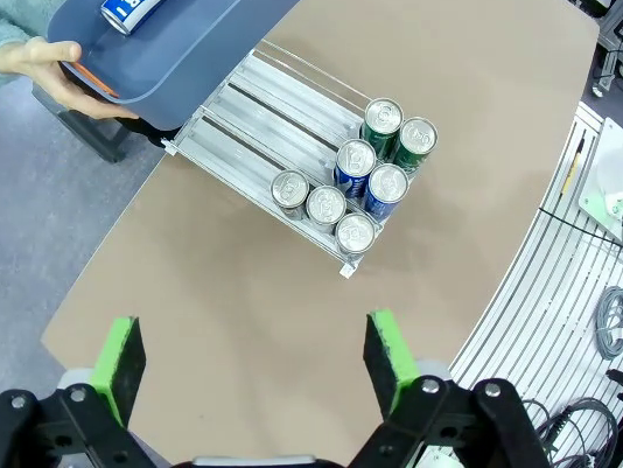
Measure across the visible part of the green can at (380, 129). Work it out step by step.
True span ≈ 4.7 cm
Opposite edges: (363, 124), (397, 134)
Span in pixels = √((397 − 363)² + (134 − 124)²) = 35 px
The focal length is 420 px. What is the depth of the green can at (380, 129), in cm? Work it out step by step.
Depth = focal length × true span / span in pixels = 420 × 4.7 / 35 = 56.4 cm
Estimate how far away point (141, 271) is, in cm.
69.1
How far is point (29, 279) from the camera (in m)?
1.685
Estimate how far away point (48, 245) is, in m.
1.709
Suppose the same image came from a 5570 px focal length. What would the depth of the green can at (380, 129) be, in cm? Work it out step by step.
Depth = focal length × true span / span in pixels = 5570 × 4.7 / 35 = 748.0 cm
